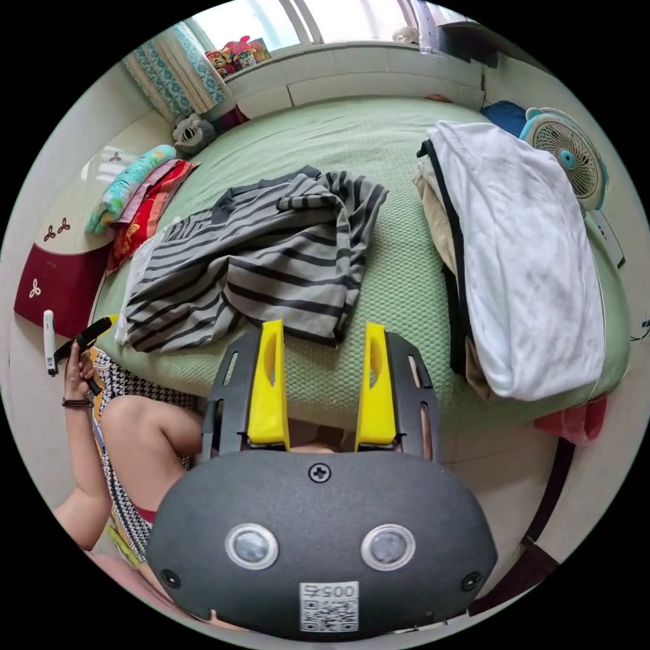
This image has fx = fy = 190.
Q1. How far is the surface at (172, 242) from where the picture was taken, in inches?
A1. 15.4

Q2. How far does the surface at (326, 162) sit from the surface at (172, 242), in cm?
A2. 46.4

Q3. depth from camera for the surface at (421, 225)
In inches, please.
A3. 10.2

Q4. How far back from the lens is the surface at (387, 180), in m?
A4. 0.305

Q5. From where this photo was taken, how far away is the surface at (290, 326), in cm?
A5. 24.6

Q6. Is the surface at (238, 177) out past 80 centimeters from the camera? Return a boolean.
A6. false

